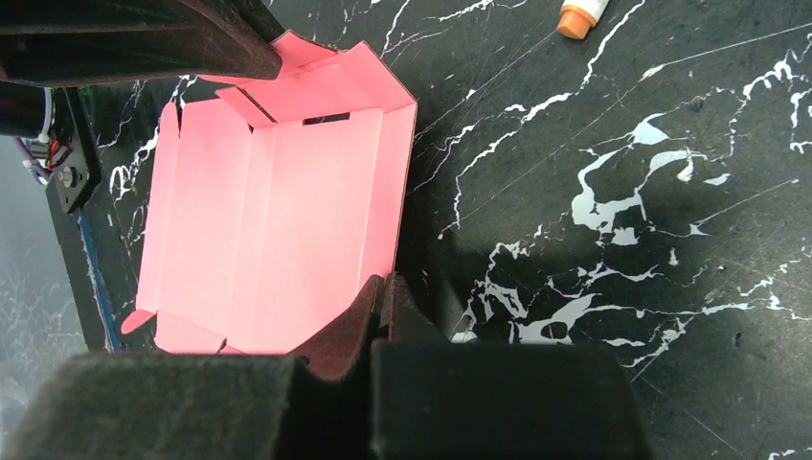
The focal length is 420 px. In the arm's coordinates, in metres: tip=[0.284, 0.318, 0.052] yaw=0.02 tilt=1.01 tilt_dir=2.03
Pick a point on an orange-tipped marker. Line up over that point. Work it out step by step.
Orange-tipped marker: pixel (571, 26)
Going straight down, the gripper lands at: (433, 274)
Error right in the picture ≈ 0.060 m
Error up in the picture ≈ 0.086 m
Picture right, in the arm's axes = (cos(yaw), sin(yaw)) = (cos(0.02), sin(0.02)) = (1.000, 0.020)
Picture up, in the arm's axes = (-sin(yaw), cos(yaw)) = (-0.020, 1.000)
Move = error right × picture right + error up × picture up = 0.060 × (1.000, 0.020) + 0.086 × (-0.020, 1.000) = (0.058, 0.087) m
Goal = tip + move = (0.284, 0.318) + (0.058, 0.087) = (0.342, 0.405) m
Length of the move = √(0.058² + 0.087²) = 0.105 m
Lined up before moving (within 0.02 m)? 0.105 ≥ 0.02, so no
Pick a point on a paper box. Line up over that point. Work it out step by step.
Paper box: pixel (282, 155)
Going straight down, the gripper lands at: (433, 274)
Error right in the picture ≈ -0.077 m
Error up in the picture ≈ 0.057 m
Picture right, in the arm's axes = (cos(yaw), sin(yaw)) = (cos(0.02), sin(0.02)) = (1.000, 0.020)
Picture up, in the arm's axes = (-sin(yaw), cos(yaw)) = (-0.020, 1.000)
Move = error right × picture right + error up × picture up = -0.077 × (1.000, 0.020) + 0.057 × (-0.020, 1.000) = (-0.078, 0.055) m
Goal = tip + move = (0.284, 0.318) + (-0.078, 0.055) = (0.206, 0.373) m
Length of the move = √((-0.078)² + 0.055²) = 0.095 m
Lined up before moving (within 0.02 m)? 0.095 ≥ 0.02, so no
